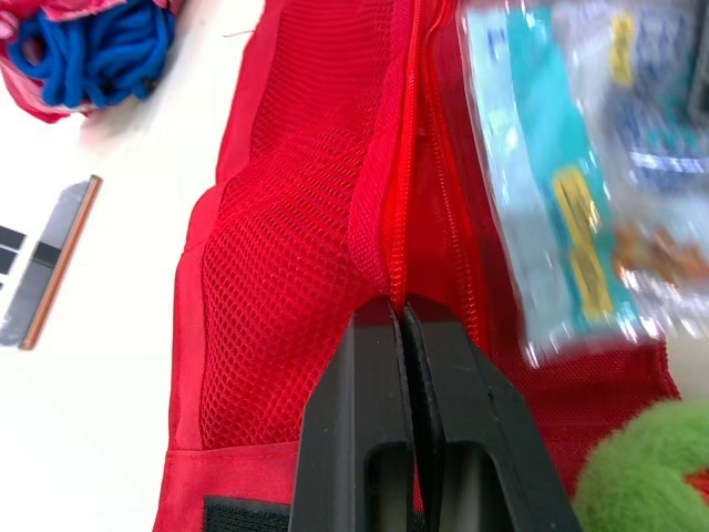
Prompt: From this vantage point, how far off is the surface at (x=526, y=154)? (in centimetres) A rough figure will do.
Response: 10 cm or so.

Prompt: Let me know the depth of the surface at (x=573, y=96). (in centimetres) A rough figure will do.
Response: Somewhere near 10 cm.

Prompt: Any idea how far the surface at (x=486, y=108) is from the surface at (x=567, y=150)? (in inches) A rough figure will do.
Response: Close to 1 in.

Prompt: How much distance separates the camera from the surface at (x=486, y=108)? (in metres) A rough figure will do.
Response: The depth is 0.11 m.

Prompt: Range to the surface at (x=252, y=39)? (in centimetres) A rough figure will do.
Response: It's roughly 21 cm from the lens.

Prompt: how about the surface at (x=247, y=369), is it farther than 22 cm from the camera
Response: No

